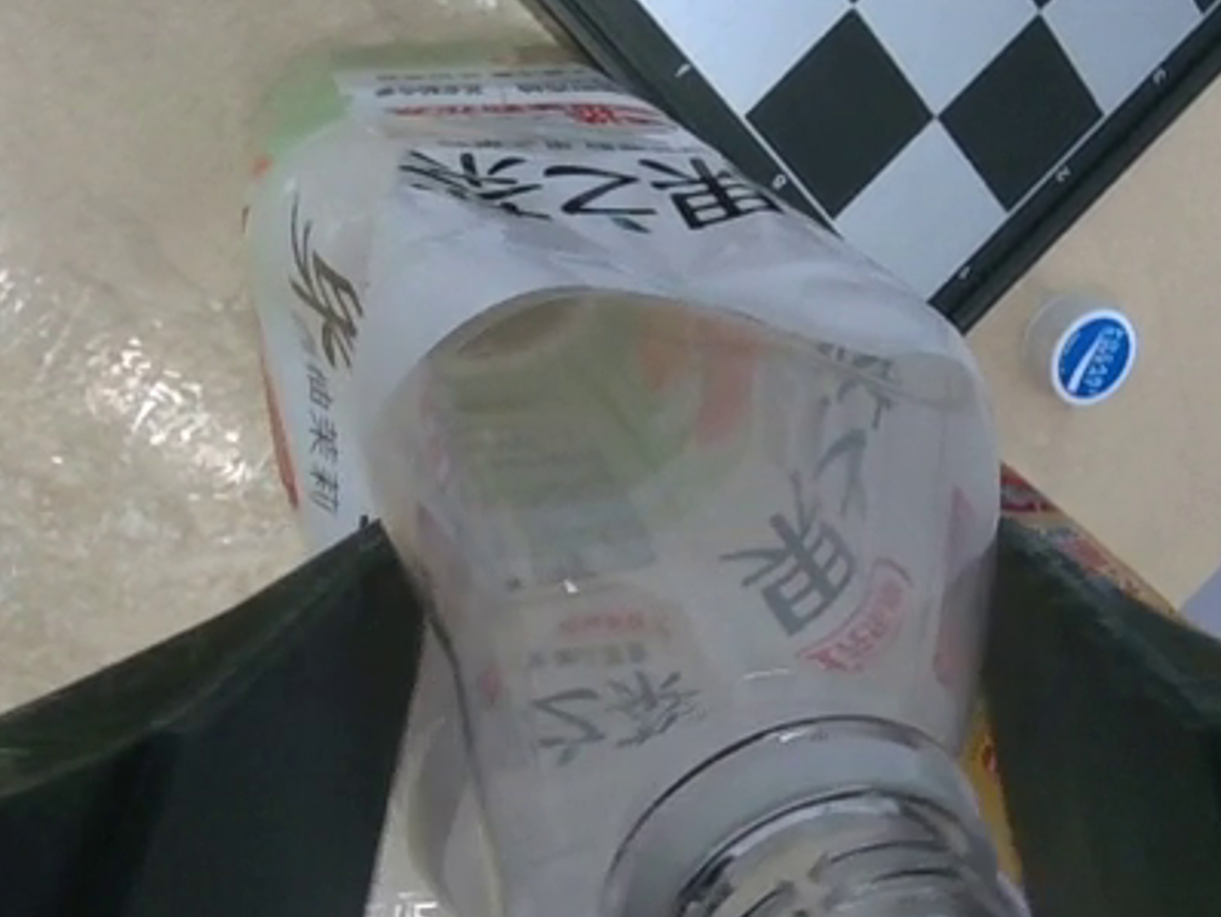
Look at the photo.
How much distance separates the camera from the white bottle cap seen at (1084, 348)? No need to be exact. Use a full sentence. Seen from the camera, the white bottle cap seen at (1084, 348) lies at a depth of 341 mm.
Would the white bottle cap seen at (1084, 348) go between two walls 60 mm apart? Yes
